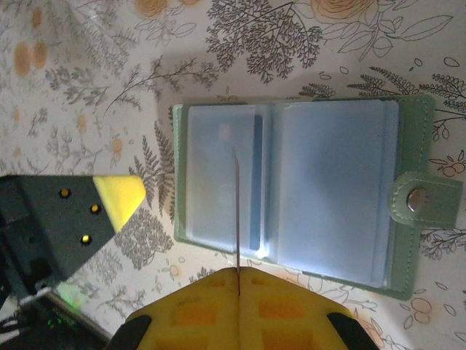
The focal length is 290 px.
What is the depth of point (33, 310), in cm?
35.1
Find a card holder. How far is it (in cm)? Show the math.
Position in the image: (325, 189)
Endpoints: (316, 102), (318, 275)
Span in pixels = √((318 − 316)² + (275 − 102)²) = 173 px
Actual span ≈ 9.7 cm
Depth = focal length × actual span / span in pixels = 290 × 9.7 / 173 = 16.3 cm
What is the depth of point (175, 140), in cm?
21.1
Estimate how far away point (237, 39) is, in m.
0.186
